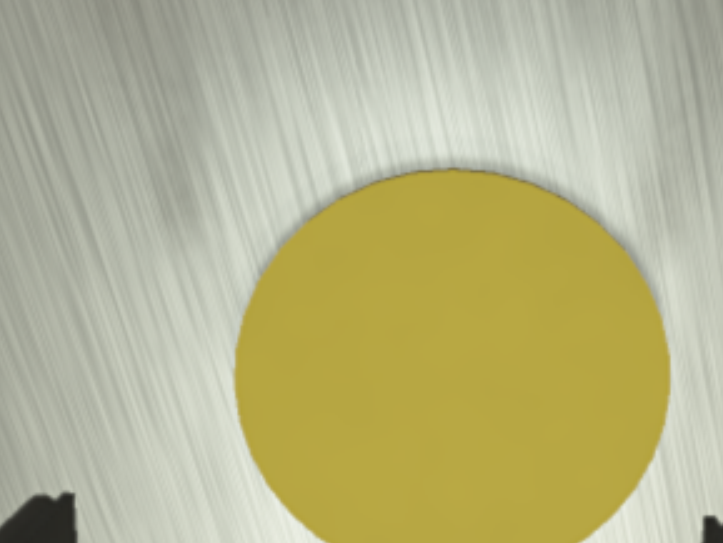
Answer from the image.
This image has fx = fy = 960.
Measured point to point, point [88, 201] and the coaster at [451, 376] are 8.7 centimetres apart.
Measured in 3D, the distance from point [471, 436] to point [336, 434] is 3.0 centimetres.
Going straight from point [421, 456] to point [196, 501] covers 5.5 centimetres.
Measured from the camera, the coaster at [451, 376] is 21.0 centimetres away.
Point [88, 201] lies at roughly 21.3 centimetres from the camera.
The distance between the lens and point [421, 456] is 21.6 centimetres.
